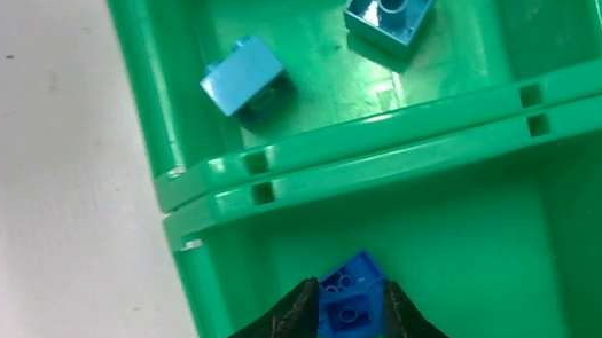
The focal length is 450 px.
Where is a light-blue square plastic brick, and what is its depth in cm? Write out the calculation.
Pixel: (249, 83)
Opposite edges: (220, 108), (276, 58)
Apparent span = √((276 - 220)² + (108 - 58)²) = 75 px
Real span ≈ 3.1 cm
Distance from the camera = focal length · real span / apparent span = 450 · 3.1 / 75 = 18.6 cm
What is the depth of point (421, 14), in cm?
18.9
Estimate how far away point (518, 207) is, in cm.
21.7
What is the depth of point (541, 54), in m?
0.177
